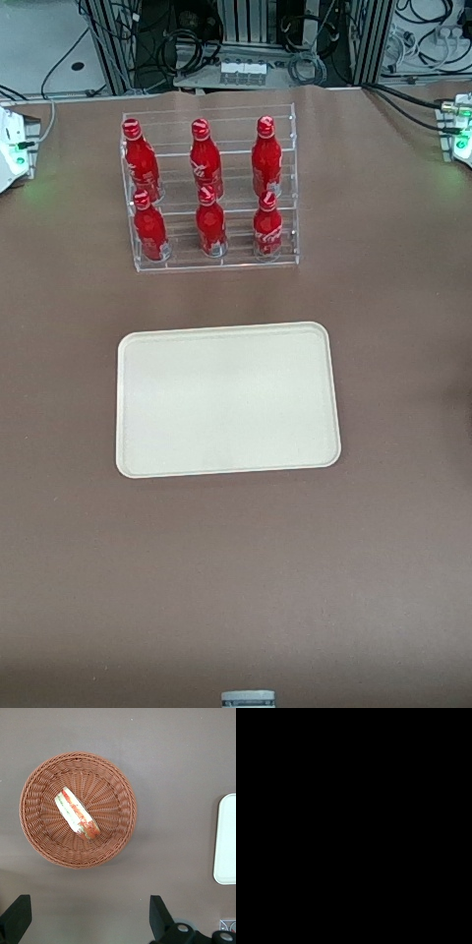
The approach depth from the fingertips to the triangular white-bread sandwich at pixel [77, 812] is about 0.308 metres.
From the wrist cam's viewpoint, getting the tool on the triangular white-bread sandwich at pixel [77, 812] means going up.
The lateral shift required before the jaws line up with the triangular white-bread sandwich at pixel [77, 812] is 0.054 metres to the left.
